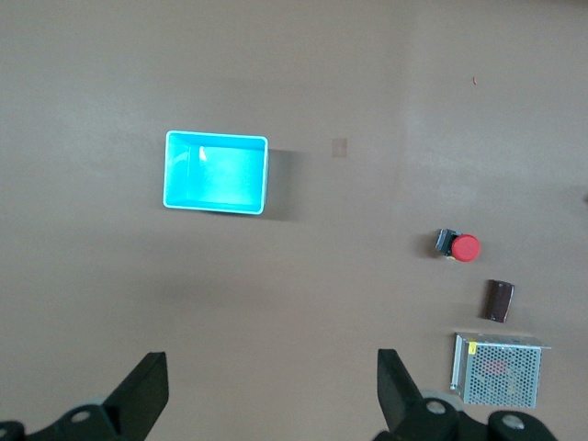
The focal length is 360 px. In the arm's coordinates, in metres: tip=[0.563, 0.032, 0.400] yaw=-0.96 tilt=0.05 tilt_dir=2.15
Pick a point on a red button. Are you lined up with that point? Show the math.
Red button: pixel (464, 247)
Going straight down, the gripper lands at: (304, 241)
Offset right in the image ~ 0.223 m
Offset up in the image ~ -0.002 m
Image right, in the arm's axes = (cos(yaw), sin(yaw)) = (cos(-0.96), sin(-0.96)) = (0.574, -0.819)
Image up, in the arm's axes = (-sin(yaw), cos(yaw)) = (0.819, 0.574)
Move = offset right * image right + offset up * image up = 0.223 * (0.574, -0.819) + (-0.002) * (0.819, 0.574) = (0.126, -0.184) m
New position = tip + move = (0.563, 0.032) + (0.126, -0.184) = (0.689, -0.152) m
Distance to move = sqrt(0.126**2 + (-0.184)**2) = 0.223 m
Lined up (within 0.02 m)? 0.223 >= 0.02, so no
